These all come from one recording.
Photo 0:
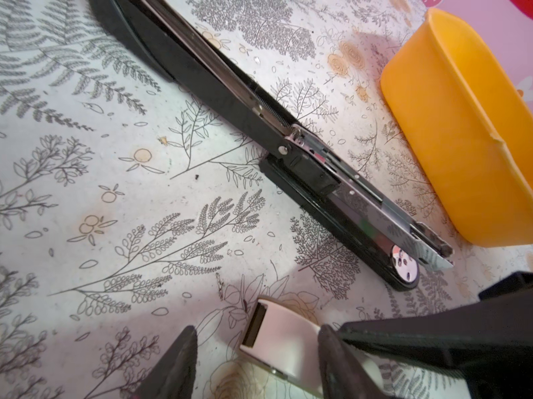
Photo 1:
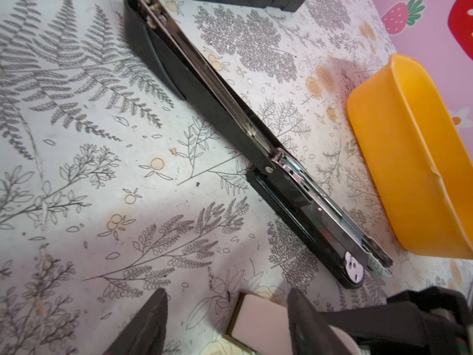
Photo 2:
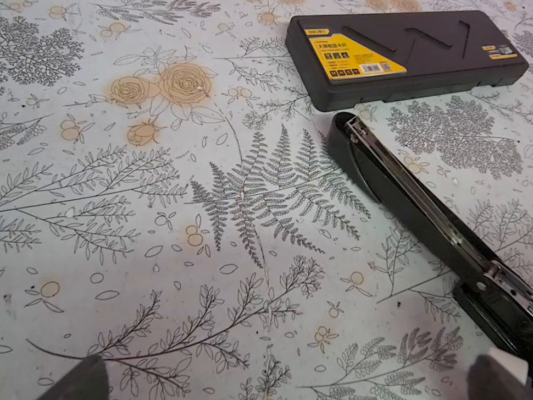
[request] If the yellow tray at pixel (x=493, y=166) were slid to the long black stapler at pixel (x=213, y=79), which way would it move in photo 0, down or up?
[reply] up
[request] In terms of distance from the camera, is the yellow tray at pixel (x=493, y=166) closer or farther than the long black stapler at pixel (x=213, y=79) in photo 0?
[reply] farther
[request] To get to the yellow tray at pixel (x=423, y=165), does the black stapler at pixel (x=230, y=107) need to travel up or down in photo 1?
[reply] down
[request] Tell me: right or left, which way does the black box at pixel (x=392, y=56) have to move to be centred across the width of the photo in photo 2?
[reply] left
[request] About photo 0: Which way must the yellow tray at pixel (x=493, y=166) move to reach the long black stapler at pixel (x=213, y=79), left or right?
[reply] left
